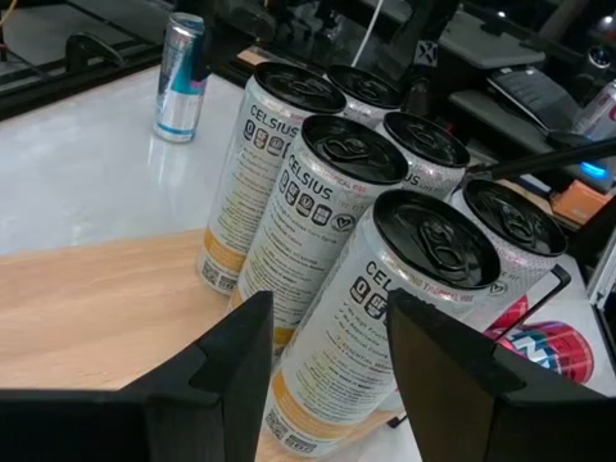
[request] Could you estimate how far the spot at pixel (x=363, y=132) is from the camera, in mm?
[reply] 202 mm from the camera.
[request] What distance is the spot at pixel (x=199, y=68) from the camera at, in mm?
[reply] The spot at pixel (x=199, y=68) sits about 447 mm away.
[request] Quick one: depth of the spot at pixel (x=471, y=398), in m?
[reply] Depth: 0.066 m.
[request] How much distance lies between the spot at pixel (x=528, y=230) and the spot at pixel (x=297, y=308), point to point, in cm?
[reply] Around 12.1 cm.
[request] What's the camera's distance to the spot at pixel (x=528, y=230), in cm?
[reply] Looks like 19.8 cm.
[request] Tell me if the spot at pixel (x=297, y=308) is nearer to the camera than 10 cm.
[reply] No
